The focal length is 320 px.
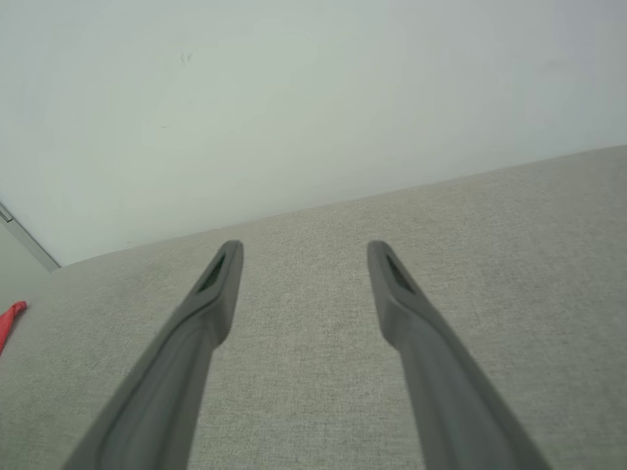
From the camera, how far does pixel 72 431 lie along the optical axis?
25.9cm

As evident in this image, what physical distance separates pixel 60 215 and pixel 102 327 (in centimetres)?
57.9

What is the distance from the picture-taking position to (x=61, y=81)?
22.51 inches

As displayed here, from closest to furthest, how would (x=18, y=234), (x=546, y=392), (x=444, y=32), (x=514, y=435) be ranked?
(x=514, y=435), (x=546, y=392), (x=444, y=32), (x=18, y=234)

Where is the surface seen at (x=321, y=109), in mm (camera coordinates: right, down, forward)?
(13, -215, 548)

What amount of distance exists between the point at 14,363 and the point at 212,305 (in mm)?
464

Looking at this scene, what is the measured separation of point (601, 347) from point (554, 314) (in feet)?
0.104

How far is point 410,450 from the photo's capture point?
0.600ft

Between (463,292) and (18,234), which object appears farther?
(18,234)

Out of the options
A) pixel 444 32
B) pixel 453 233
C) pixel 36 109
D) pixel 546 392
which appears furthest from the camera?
pixel 36 109

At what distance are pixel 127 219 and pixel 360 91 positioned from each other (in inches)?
23.64

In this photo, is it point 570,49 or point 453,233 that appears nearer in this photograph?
point 453,233

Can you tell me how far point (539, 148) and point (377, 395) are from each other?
53.4cm

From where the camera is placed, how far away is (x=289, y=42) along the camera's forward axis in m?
0.495

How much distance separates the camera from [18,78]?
1.891 feet

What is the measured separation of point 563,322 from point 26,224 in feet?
3.638

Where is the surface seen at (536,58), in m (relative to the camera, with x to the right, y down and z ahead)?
(0.329, -0.261, 0.469)

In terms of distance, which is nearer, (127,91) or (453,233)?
(453,233)

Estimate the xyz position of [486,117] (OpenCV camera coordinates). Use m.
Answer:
(0.281, -0.192, 0.523)

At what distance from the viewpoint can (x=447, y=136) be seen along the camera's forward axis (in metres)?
0.548

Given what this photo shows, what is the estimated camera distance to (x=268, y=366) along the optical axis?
0.834 feet

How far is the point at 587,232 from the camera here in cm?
27.3

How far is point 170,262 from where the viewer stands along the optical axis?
45.7cm
